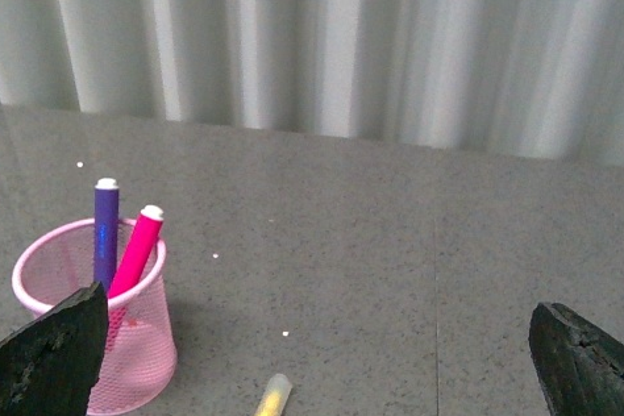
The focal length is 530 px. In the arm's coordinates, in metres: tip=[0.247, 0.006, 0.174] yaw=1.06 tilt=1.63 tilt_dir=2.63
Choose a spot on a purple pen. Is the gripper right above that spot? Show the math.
Purple pen: pixel (104, 232)
Going straight down, the gripper lands: below the picture
Offset right in the picture ≈ -0.122 m
Offset up in the picture ≈ 0.204 m
Picture right, in the arm's axes = (cos(yaw), sin(yaw)) = (cos(1.06), sin(1.06)) = (0.489, 0.872)
Picture up, in the arm's axes = (-sin(yaw), cos(yaw)) = (-0.872, 0.489)
Move = offset right · picture right + offset up · picture up = -0.122 · (0.489, 0.872) + 0.204 · (-0.872, 0.489) = (-0.238, -0.007) m
New position = tip + move = (0.247, 0.006) + (-0.238, -0.007) = (0.009, -0.001) m
Length of the move = √((-0.238)² + (-0.007)²) = 0.238 m
Lined up (within 0.02 m)? 0.238 ≥ 0.02, so no
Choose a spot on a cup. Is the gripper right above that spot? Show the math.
Cup: pixel (140, 333)
Going straight down, the gripper lands: below the picture
Offset right in the picture ≈ -0.096 m
Offset up in the picture ≈ 0.158 m
Picture right, in the arm's axes = (cos(yaw), sin(yaw)) = (cos(1.06), sin(1.06)) = (0.489, 0.872)
Picture up, in the arm's axes = (-sin(yaw), cos(yaw)) = (-0.872, 0.489)
Move = offset right · picture right + offset up · picture up = -0.096 · (0.489, 0.872) + 0.158 · (-0.872, 0.489) = (-0.185, -0.006) m
New position = tip + move = (0.247, 0.006) + (-0.185, -0.006) = (0.062, 0.000) m
Length of the move = √((-0.185)² + (-0.006)²) = 0.185 m
Lined up (within 0.02 m)? 0.185 ≥ 0.02, so no
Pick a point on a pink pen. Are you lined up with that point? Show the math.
Pink pen: pixel (136, 249)
Going straight down, the gripper lands: below the picture
Offset right in the picture ≈ -0.098 m
Offset up in the picture ≈ 0.188 m
Picture right, in the arm's axes = (cos(yaw), sin(yaw)) = (cos(1.06), sin(1.06)) = (0.489, 0.872)
Picture up, in the arm's axes = (-sin(yaw), cos(yaw)) = (-0.872, 0.489)
Move = offset right · picture right + offset up · picture up = -0.098 · (0.489, 0.872) + 0.188 · (-0.872, 0.489) = (-0.212, 0.006) m
New position = tip + move = (0.247, 0.006) + (-0.212, 0.006) = (0.035, 0.012) m
Length of the move = √((-0.212)² + 0.006²) = 0.212 m
Lined up (within 0.02 m)? 0.212 ≥ 0.02, so no
